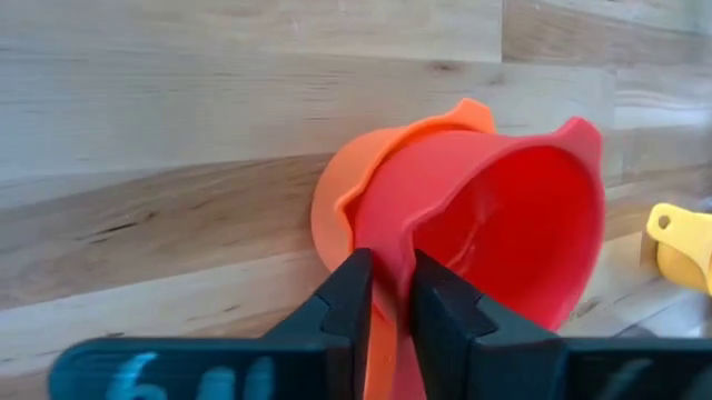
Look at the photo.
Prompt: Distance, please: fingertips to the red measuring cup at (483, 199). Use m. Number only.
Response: 0.059

